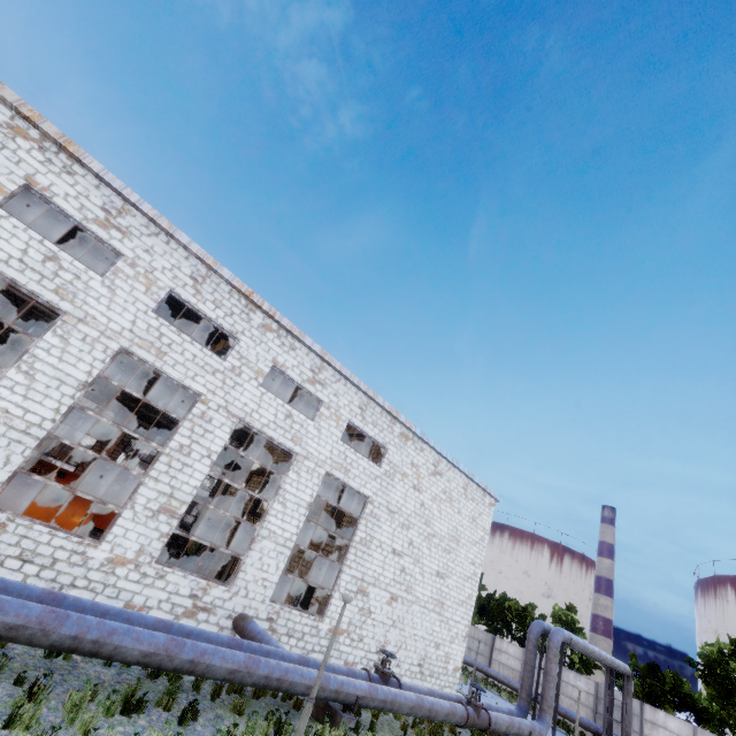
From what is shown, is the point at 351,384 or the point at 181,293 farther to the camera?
the point at 351,384

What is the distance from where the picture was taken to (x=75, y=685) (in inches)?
288

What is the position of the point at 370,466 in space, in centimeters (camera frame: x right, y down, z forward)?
(14, 471, 1762)

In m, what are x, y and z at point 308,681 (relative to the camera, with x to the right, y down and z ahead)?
(-1.54, 8.14, 9.55)

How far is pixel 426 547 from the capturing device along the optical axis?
19391 mm

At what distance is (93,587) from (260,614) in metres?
5.57

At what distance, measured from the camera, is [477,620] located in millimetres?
40438

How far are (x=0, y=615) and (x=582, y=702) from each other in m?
38.6

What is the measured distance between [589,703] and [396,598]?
23.9 m

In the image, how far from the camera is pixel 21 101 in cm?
1052

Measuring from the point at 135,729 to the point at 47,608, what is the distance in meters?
2.78

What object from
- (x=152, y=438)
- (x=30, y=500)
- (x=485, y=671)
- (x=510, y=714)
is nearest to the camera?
(x=30, y=500)

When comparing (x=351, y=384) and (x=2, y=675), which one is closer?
(x=2, y=675)

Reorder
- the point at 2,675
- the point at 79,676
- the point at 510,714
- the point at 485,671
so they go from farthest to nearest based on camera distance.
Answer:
the point at 485,671 > the point at 510,714 > the point at 79,676 > the point at 2,675

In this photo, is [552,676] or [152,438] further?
[152,438]

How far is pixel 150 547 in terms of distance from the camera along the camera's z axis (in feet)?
37.3

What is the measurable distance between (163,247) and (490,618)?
157 ft

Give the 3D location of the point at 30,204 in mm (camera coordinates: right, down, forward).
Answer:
(-12518, -6078, 13648)

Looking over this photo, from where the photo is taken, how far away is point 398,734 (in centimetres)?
1222

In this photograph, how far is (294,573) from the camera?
62.3 feet

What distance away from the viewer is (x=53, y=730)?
17.3ft

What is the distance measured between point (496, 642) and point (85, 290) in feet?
139

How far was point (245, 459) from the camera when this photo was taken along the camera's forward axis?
3127cm
